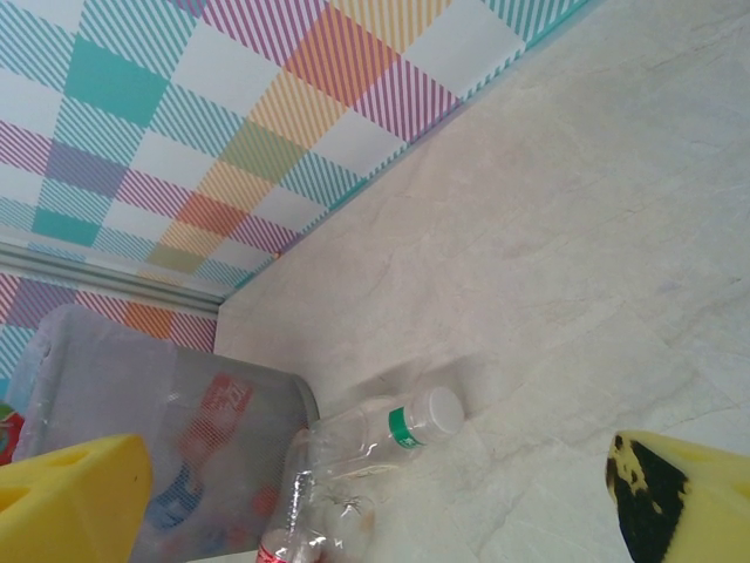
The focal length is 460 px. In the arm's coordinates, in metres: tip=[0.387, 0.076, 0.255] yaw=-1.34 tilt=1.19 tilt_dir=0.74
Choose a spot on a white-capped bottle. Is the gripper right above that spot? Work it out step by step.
White-capped bottle: pixel (383, 433)
Where the gripper would land: (748, 496)
Gap right in the picture ~ -0.223 m
Gap up in the picture ~ 0.056 m
Picture right, in the arm's axes = (cos(yaw), sin(yaw)) = (cos(-1.34), sin(-1.34)) = (0.229, -0.973)
Picture up, in the arm's axes = (-sin(yaw), cos(yaw)) = (0.973, 0.229)
Move = gap right * picture right + gap up * picture up = -0.223 * (0.229, -0.973) + 0.056 * (0.973, 0.229) = (0.003, 0.230) m
New position = tip + move = (0.387, 0.076) + (0.003, 0.230) = (0.390, 0.306) m
Distance to move = sqrt(0.003**2 + 0.230**2) = 0.230 m
Lined up (within 0.02 m)? 0.230 >= 0.02, so no
